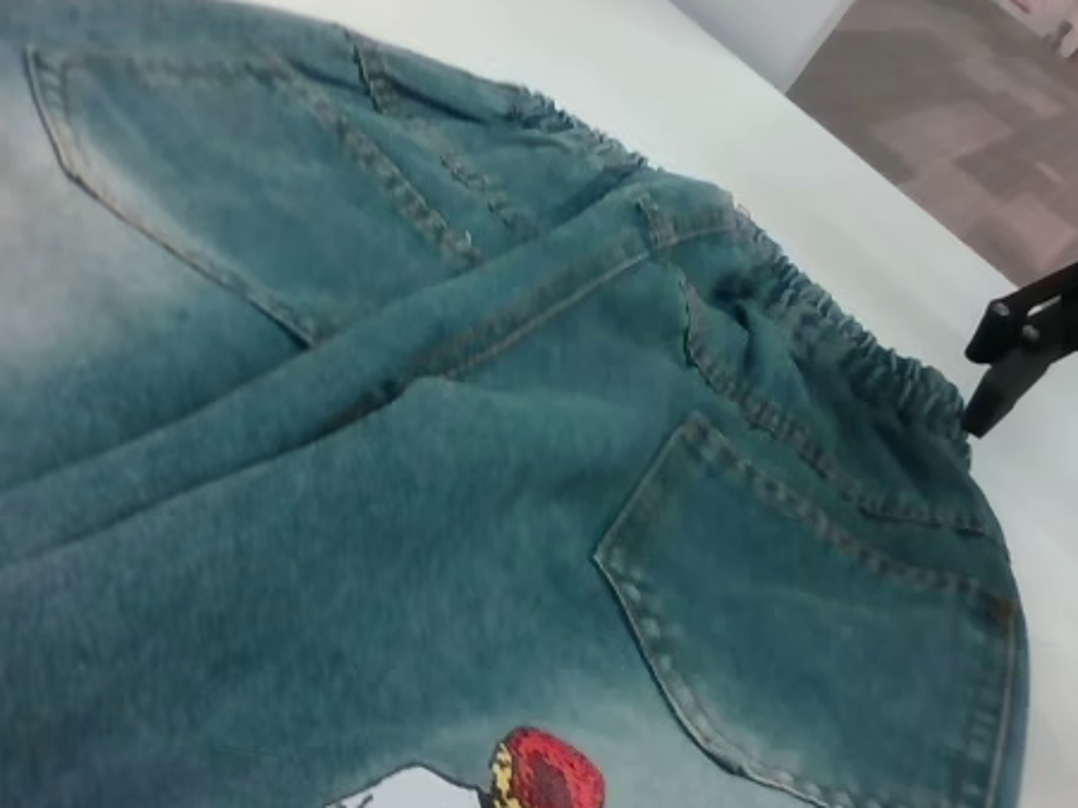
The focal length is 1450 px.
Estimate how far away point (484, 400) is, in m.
0.33
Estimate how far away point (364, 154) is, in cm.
44.0
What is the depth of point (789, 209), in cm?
69.1
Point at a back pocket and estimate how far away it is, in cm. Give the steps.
Pixel: (837, 670)
Edges: (611, 531), (999, 761)
Apparent size = sqrt((999 - 611)^2 + (761 - 531)^2) = 451 px
Physical size ≈ 12.4 cm
Distance from the camera = focal length * physical size / apparent size = 1450 * 12.4 / 451 = 39.9 cm
